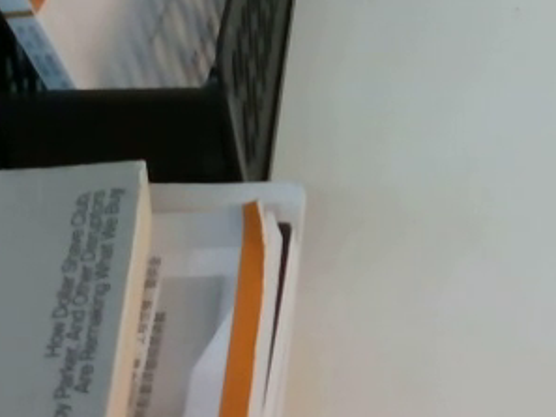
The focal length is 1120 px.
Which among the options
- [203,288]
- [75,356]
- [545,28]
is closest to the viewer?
[75,356]

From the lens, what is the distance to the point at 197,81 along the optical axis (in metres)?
0.504

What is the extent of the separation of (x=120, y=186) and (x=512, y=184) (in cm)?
18.8

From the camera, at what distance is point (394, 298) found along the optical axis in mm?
430

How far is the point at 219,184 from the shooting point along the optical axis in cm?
41.2

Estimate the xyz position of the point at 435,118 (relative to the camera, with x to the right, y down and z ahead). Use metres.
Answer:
(0.069, -0.039, 0.490)

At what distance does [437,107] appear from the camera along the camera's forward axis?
0.494 metres

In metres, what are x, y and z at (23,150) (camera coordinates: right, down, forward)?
(-0.091, -0.021, 0.407)

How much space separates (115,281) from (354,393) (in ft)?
0.400

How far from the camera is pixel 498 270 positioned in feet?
1.422

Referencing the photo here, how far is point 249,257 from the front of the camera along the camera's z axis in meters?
0.348

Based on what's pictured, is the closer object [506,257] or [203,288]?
[203,288]

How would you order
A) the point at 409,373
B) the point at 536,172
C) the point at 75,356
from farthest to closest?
the point at 536,172 > the point at 409,373 > the point at 75,356

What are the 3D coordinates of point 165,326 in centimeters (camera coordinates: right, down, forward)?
(-3.3, 3.5, 33.6)

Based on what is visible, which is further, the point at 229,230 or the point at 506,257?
the point at 506,257

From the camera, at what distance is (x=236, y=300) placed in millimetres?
339

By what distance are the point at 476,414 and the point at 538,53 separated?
0.191m

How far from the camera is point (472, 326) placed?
0.418 metres

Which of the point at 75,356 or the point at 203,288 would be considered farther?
the point at 203,288

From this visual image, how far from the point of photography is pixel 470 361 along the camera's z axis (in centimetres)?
40.8

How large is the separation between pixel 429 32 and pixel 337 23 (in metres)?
0.045

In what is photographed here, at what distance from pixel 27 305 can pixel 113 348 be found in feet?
0.099

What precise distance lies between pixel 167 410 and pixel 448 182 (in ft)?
0.629
